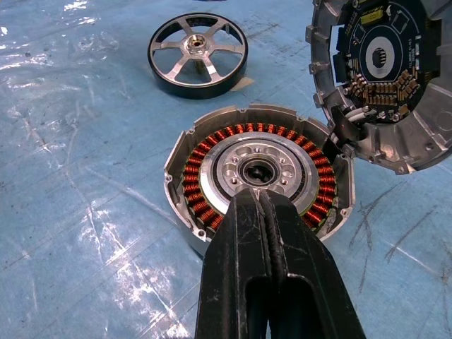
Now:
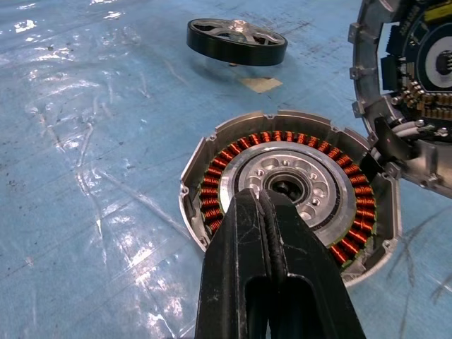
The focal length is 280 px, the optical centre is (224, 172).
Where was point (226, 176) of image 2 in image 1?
[205, 165]
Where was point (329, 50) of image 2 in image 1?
[296, 49]
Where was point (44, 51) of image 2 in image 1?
[22, 58]
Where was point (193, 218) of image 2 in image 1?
[177, 204]
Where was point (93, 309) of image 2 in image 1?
[90, 291]
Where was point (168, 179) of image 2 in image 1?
[152, 172]
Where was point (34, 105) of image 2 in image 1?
[17, 110]
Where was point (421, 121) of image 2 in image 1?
[367, 107]
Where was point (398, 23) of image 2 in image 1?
[343, 26]
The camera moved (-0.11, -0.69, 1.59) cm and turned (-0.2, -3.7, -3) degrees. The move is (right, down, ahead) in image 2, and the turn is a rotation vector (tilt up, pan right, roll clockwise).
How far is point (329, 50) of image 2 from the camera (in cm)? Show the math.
Same point in image 1: (296, 49)
Lens distortion: small
Corrected for the turn = (296, 49) rotated by (0.2, 3.7, 3) degrees = (322, 50)
Parallax in x = 322 - 329 = -7 px, too small to triangulate
Estimated depth ≈ 25.8 cm
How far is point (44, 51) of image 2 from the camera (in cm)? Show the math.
Same point in image 1: (22, 58)
Lens distortion: too large to triangulate
Estimated depth ≈ 27.2 cm
